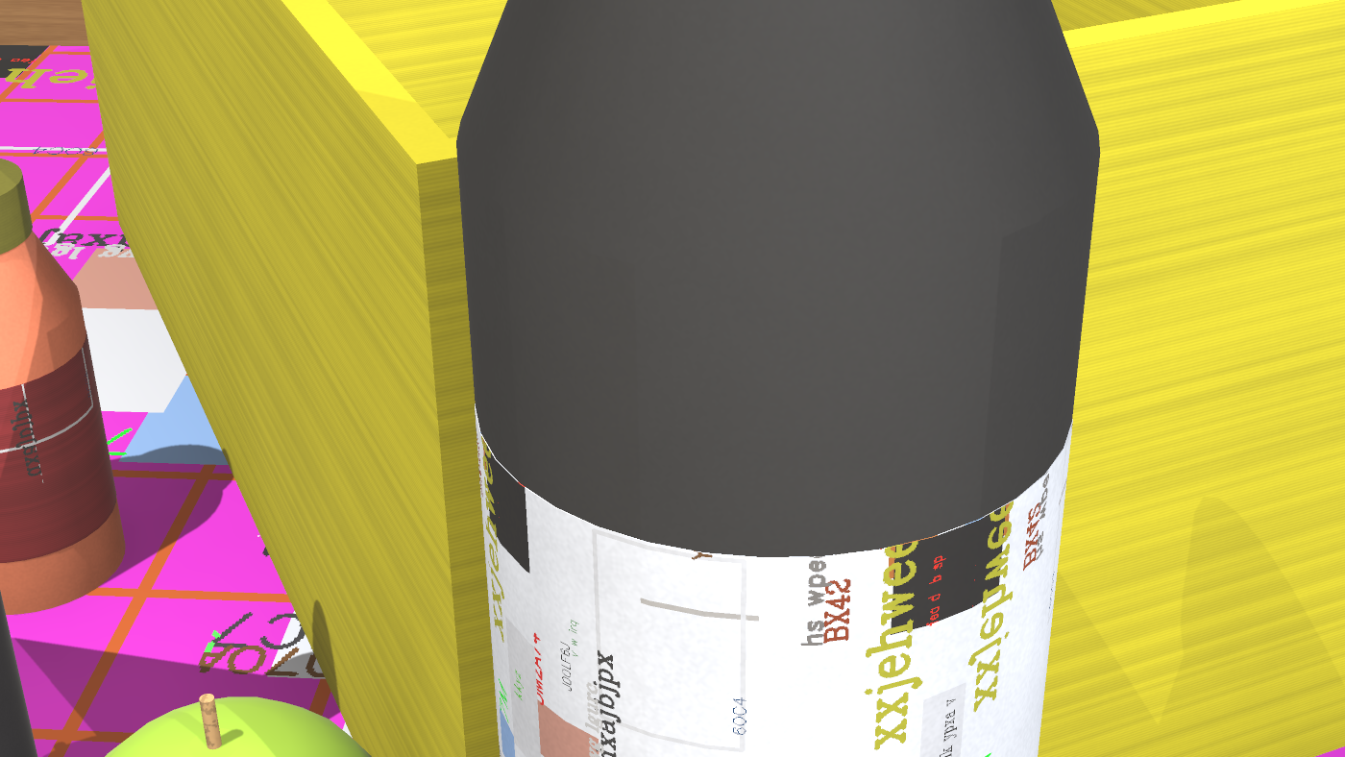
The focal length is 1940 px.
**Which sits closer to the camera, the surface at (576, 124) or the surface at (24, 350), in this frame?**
the surface at (576, 124)

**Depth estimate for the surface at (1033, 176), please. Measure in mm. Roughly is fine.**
approx. 207 mm

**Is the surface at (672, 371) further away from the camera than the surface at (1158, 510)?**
no

